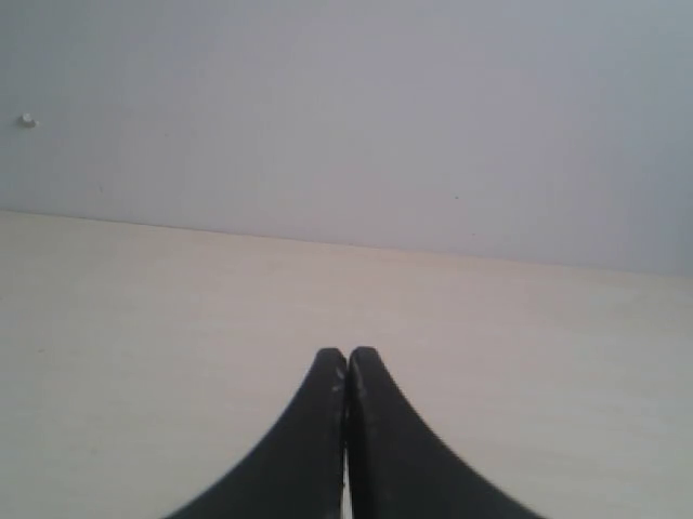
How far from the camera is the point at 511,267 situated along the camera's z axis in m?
0.693

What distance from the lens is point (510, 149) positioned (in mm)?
645

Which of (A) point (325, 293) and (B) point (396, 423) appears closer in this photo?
(B) point (396, 423)

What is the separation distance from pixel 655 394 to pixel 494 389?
149 millimetres

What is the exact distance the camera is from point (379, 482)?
6.9 centimetres

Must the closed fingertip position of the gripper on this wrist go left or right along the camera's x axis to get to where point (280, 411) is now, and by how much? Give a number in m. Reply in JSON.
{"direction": "left", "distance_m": 0.049}

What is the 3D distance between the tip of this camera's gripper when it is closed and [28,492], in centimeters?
31.7

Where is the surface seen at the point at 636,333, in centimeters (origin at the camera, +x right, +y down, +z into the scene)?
(30.8, 10.0, 57.0)

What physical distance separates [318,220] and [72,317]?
12.31 inches

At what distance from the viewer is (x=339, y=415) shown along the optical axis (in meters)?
0.089

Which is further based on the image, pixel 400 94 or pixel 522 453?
pixel 400 94

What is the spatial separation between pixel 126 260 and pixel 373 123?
1.088 feet

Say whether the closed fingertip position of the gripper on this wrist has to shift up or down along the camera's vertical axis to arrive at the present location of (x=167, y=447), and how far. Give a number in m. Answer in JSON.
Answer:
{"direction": "down", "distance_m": 0.114}

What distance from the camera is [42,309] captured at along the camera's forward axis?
51.7cm

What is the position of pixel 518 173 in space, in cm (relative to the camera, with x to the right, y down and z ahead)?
(21.2, -8.1, 65.7)

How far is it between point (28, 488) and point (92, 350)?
0.143 meters

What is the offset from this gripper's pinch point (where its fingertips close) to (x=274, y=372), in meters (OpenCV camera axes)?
(-0.060, 0.083, 0.339)

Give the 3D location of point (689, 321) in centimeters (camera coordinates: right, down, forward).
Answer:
(38.6, 9.3, 60.5)

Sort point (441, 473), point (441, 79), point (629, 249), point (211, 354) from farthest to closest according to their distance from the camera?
point (629, 249)
point (441, 79)
point (211, 354)
point (441, 473)

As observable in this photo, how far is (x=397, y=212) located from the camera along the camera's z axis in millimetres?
690

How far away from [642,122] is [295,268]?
0.437m

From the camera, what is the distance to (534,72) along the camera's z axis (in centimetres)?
60.7

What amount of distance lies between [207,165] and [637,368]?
1.744ft

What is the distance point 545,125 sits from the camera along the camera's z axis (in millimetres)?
631

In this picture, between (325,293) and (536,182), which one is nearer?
(325,293)

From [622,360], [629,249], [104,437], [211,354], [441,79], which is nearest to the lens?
[104,437]

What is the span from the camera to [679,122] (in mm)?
618
